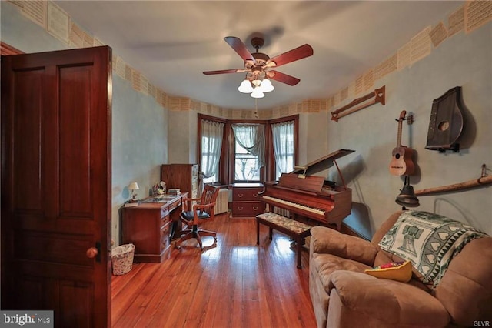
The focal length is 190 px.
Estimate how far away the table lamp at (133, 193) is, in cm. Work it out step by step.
Opposite edges: (133, 181), (133, 201)
Physical span ≈ 27.5 cm
Span in pixels = 201 - 181 = 20 px
Depth = focal length · physical span / span in pixels = 190 · 27.5 / 20 = 261.2 cm
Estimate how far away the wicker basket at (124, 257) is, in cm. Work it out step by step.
Opposite edges: (123, 244), (123, 275)
Physical span ≈ 37.0 cm
Span in pixels = 275 - 244 = 31 px
Depth = focal length · physical span / span in pixels = 190 · 37.0 / 31 = 226.8 cm
